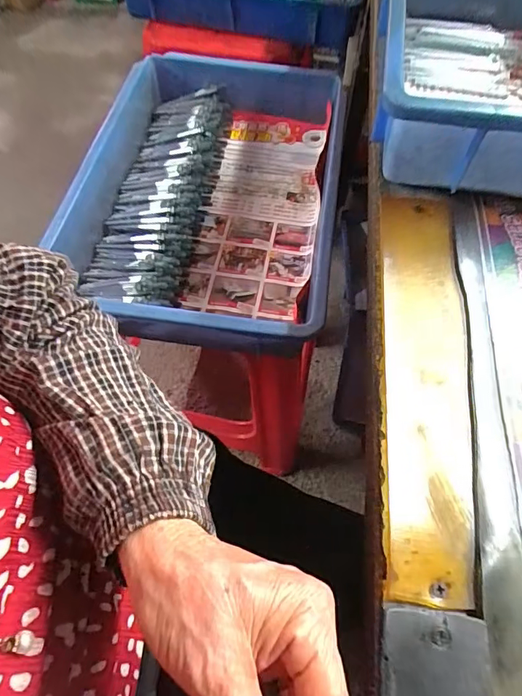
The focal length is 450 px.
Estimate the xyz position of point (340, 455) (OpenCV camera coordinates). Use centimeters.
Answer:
(15.9, 21.6, 90.0)

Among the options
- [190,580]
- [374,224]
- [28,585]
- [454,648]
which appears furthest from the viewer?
[374,224]

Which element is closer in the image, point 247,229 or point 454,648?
point 454,648

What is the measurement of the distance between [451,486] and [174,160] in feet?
1.621

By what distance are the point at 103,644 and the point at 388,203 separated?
36.9 cm

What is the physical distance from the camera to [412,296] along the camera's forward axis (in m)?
0.318

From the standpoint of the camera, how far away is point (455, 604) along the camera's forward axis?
224 mm

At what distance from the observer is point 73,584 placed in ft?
0.864

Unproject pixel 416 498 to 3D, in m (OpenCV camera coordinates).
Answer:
(0.087, 0.084, 0.250)

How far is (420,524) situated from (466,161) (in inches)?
10.06

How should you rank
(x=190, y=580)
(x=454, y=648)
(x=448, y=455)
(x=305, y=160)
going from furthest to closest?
(x=305, y=160) > (x=448, y=455) > (x=454, y=648) > (x=190, y=580)

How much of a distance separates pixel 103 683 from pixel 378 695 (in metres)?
0.163

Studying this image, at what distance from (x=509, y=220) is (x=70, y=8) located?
2.195 m

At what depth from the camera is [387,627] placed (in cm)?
21.4

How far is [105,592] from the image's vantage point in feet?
0.946

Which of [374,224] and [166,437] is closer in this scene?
[166,437]

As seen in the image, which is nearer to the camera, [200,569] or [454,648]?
[200,569]

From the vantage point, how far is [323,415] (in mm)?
934

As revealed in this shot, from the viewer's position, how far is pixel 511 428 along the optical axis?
0.268 metres

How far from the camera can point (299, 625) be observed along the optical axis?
0.176m

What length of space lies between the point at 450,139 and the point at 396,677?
1.072 feet

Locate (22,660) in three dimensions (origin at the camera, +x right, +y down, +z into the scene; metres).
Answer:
(-0.115, 0.151, 0.217)

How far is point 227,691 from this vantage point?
16.5 cm
